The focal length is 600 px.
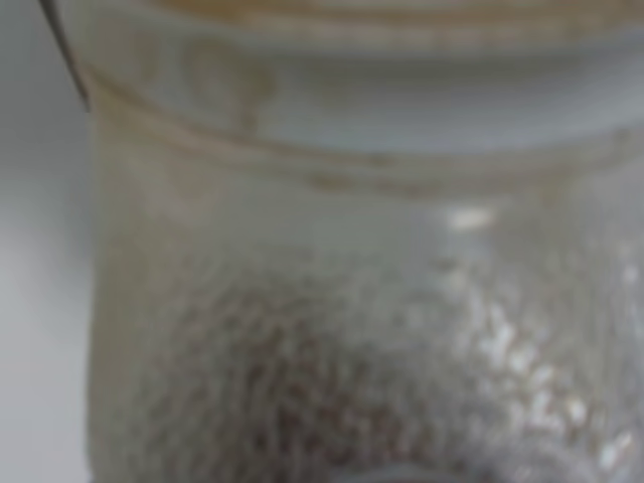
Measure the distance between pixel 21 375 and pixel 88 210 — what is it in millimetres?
74

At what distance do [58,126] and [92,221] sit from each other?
0.043m

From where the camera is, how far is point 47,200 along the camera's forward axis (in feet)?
0.833

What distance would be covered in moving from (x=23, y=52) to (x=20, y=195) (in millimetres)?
62

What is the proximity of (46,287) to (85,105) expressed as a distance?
8.4cm

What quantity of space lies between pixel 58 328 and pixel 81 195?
5.8cm

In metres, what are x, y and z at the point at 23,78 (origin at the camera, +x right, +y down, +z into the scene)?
(-0.123, -0.069, 0.255)

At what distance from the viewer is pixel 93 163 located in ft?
0.885

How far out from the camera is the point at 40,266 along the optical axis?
247 mm

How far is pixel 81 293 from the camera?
10.15 inches

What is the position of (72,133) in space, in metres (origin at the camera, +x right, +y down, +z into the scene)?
(-0.108, -0.049, 0.267)

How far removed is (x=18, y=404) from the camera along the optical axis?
0.766ft

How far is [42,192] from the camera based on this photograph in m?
0.253

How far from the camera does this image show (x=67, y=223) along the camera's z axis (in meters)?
0.259

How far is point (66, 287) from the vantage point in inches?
9.99

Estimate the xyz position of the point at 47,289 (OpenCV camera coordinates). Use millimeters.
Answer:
(-110, 18, 248)

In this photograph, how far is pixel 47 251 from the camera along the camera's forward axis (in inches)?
9.86
